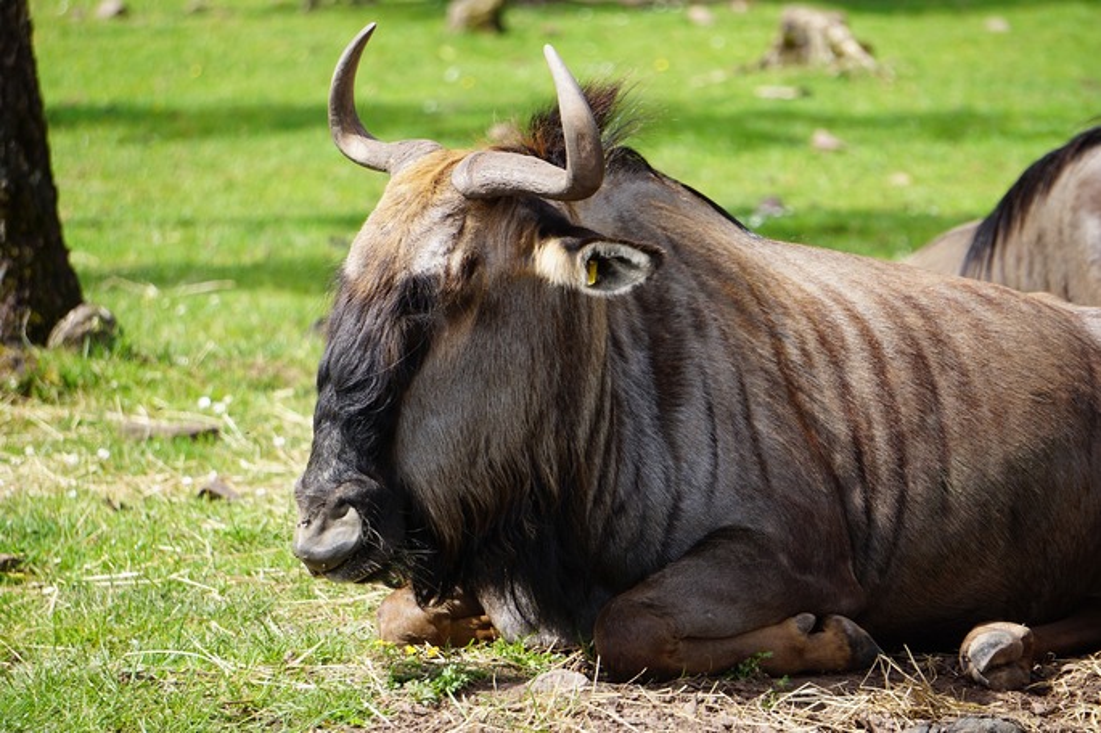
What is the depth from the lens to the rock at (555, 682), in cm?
923.4
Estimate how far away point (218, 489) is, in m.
13.922
